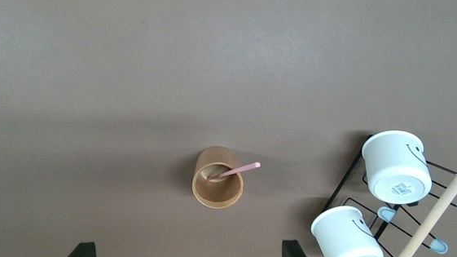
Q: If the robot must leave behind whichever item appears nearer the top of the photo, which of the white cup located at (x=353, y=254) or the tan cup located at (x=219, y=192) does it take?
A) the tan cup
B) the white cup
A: B
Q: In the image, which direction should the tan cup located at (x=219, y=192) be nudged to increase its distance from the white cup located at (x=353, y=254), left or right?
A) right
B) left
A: B
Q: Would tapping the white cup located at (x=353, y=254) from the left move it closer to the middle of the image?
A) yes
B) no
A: B
